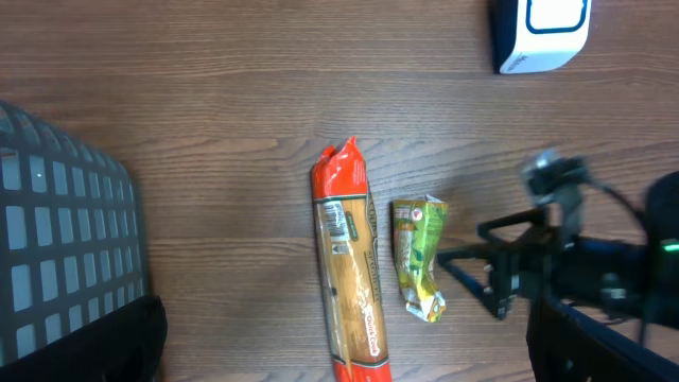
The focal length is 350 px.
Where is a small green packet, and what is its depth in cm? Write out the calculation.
Position in the image: (420, 212)
Opposite edges: (420, 198), (420, 317)
Span in pixels = 317 - 198 = 119 px
Real span ≈ 13.1 cm
Distance from the camera = focal length * real span / span in pixels = 350 * 13.1 / 119 = 38.5 cm
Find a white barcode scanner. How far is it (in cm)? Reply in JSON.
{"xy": [541, 27], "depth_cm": 39.5}
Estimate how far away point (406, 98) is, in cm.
44.7
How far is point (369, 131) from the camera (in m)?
0.44
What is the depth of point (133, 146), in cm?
41.8
